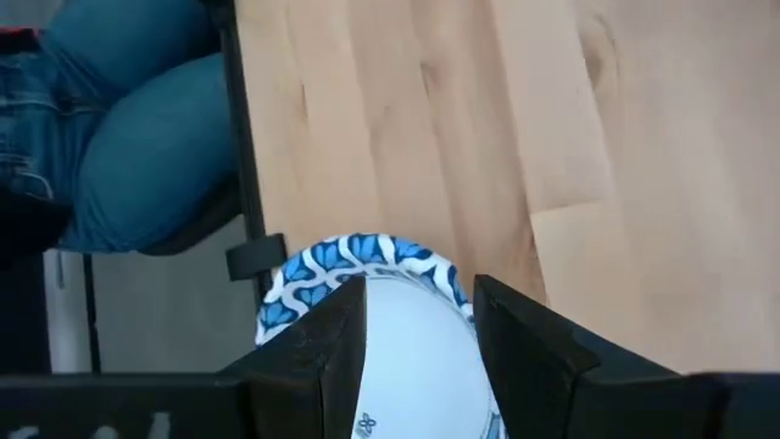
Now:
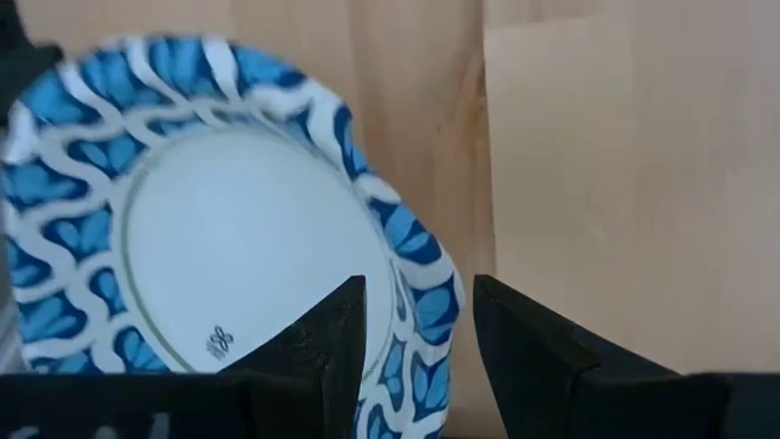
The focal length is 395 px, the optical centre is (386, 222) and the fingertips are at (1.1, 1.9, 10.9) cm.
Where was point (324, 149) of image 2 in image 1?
[442, 290]
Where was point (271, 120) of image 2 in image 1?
[410, 274]
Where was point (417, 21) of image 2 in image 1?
[489, 211]
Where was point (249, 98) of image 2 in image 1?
[400, 264]
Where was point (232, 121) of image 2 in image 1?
[384, 273]
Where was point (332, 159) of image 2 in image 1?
[447, 295]
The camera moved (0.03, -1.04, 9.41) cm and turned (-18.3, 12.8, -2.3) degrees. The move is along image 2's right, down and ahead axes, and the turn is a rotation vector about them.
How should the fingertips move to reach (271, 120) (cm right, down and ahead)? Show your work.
Match in image 1: (410, 274)
Lens distortion: small
Without the rotation = (410, 274) rotated by (18.3, -12.8, 2.3) degrees = (321, 145)
Shift in x = 321 − 271 = 50 px
Pixels from centre = 321 − 386 = -65 px
Depth = (focal length × move right − pixels from centre × move ahead) ÷ shift = (395 × 0.03 − (-65) × 9.41) ÷ 50 = (11.85 − (-611.65)) ÷ 50 = 623.5 ÷ 50 = 12.5 cm
Right of the camera = (x − centre x) × depth ÷ focal length = (271 − 386) × 12.5 ÷ 395 = -3.6 cm
Down from the camera = (y − centre y) × depth ÷ focal length = (120 − 222) × 12.5 ÷ 395 = -3.2 cm
From the fingertips = (right, down, depth) − fingertips = (-3.6, -3.2, 12.5) − (1.1, 1.9, 10.9) = (-4.7, -5.1, 1.6) cm
Between the fingers? no
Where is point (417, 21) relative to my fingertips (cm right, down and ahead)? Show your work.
Match in image 1: (489, 211)
Lens distortion: small
Without the rotation = (489, 211) rotated by (18.3, -12.8, 2.3) degrees = (404, 84)
Shift in y = 84 − 21 = 63 px
Pixels from centre = 84 − 222 = -138 px
Depth = (focal length × move down − pixels from centre × move ahead) ÷ shift = (395 × (-1.04) − (-138) × 9.41) ÷ 63 = (-410.8 − (-1298.58)) ÷ 63 = 887.78 ÷ 63 = 14.1 cm
Right of the camera = (x − centre x) × depth ÷ focal length = (417 − 386) × 14.1 ÷ 395 = 1.1 cm
Down from the camera = (y − centre y) × depth ÷ focal length = (21 − 222) × 14.1 ÷ 395 = -7.2 cm
From the fingertips = (right, down, depth) − fingertips = (1.1, -7.2, 14.1) − (1.1, 1.9, 10.9) = (0.0, -9.1, 3.2) cm
Between the fingers? no
